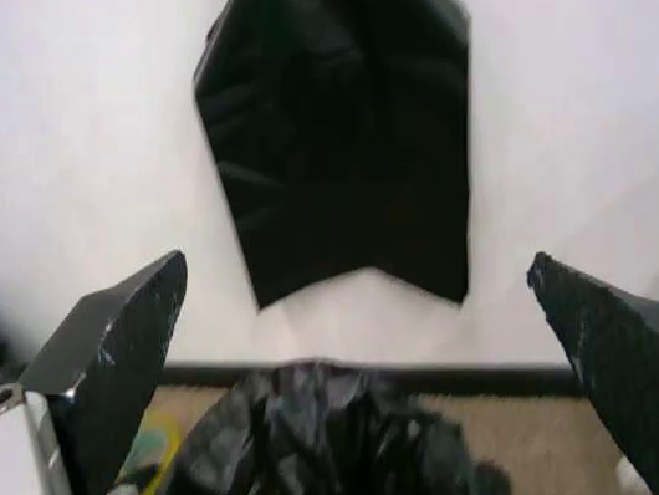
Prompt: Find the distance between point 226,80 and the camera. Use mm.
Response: 443

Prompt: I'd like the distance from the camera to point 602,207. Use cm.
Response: 50.1

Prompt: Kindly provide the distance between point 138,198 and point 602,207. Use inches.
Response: 24.6

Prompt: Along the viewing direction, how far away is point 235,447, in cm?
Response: 39.1

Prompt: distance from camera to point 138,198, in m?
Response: 0.594

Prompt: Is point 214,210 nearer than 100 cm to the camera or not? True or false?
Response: True

